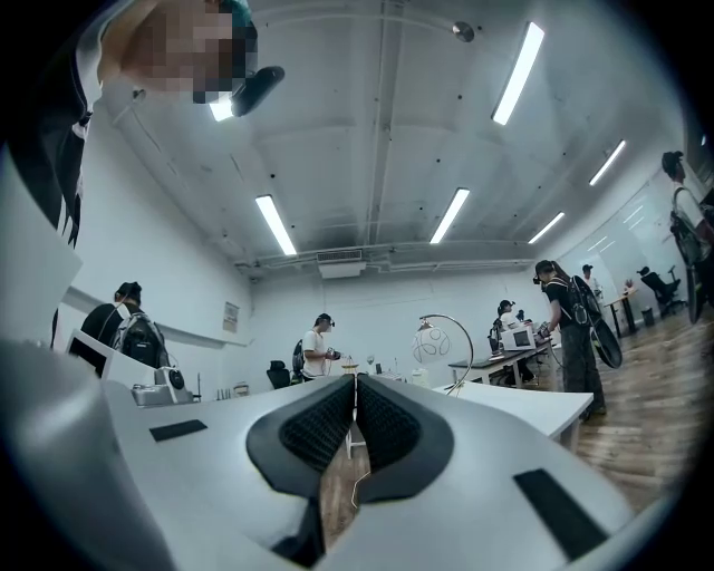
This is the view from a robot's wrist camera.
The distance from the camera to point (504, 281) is 3928 millimeters.
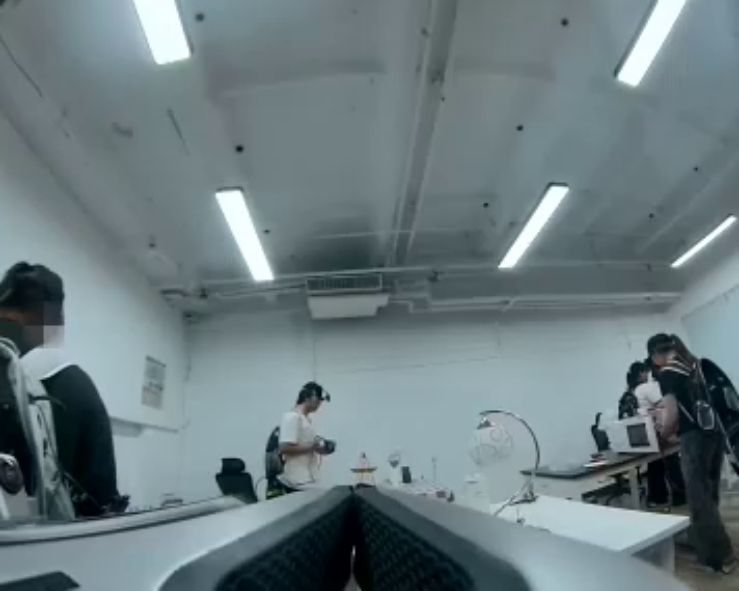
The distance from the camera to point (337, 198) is 2985 millimeters.
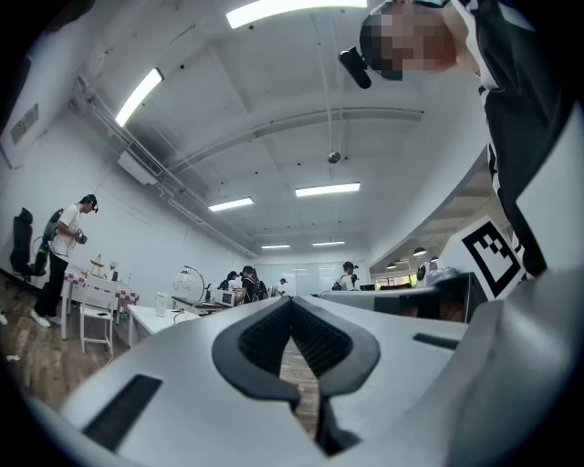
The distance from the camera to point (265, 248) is 6393 millimeters.
